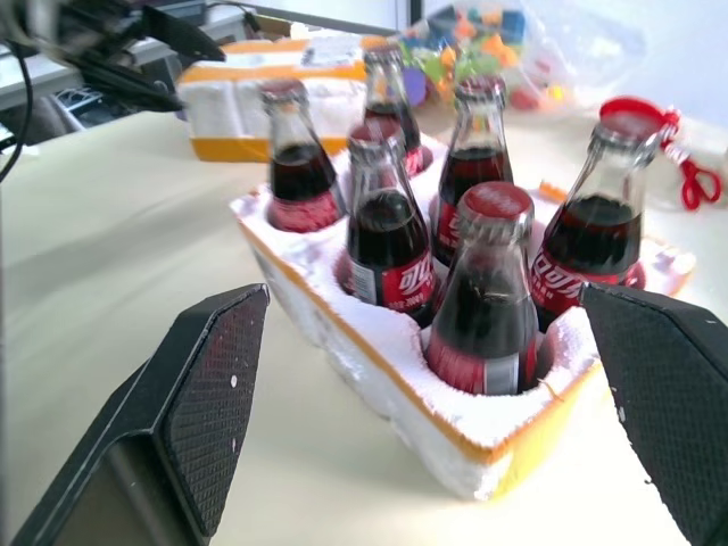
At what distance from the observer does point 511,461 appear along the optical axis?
20.3 centimetres

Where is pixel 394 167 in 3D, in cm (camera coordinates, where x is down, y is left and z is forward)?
(-5.2, -1.8, 22.6)

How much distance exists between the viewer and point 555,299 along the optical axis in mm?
236

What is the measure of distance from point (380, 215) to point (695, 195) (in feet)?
1.199

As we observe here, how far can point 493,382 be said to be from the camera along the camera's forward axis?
19.9 centimetres

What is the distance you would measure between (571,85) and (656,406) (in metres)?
0.604

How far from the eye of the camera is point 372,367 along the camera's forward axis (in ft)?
0.790

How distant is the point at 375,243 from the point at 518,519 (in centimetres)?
17.1

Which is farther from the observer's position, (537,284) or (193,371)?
(537,284)

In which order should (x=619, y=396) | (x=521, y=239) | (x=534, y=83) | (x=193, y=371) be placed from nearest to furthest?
1. (x=193, y=371)
2. (x=619, y=396)
3. (x=521, y=239)
4. (x=534, y=83)

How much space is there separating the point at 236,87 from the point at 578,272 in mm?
453

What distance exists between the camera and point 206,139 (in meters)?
0.574

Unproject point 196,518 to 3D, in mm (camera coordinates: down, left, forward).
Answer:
(36, 24, 64)

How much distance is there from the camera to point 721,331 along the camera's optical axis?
6.9 cm

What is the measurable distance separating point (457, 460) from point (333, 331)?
0.099 m

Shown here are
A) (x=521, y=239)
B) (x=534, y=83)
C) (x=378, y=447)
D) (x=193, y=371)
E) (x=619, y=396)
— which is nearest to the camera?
(x=193, y=371)

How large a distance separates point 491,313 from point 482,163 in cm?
11.6

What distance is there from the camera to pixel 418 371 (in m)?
0.210

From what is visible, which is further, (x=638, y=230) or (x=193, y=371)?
(x=638, y=230)

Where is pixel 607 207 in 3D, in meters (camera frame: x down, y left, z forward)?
(-0.029, -0.116, 0.207)

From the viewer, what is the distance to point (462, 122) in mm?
263

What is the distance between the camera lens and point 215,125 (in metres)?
0.559

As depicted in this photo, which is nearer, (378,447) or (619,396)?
(619,396)
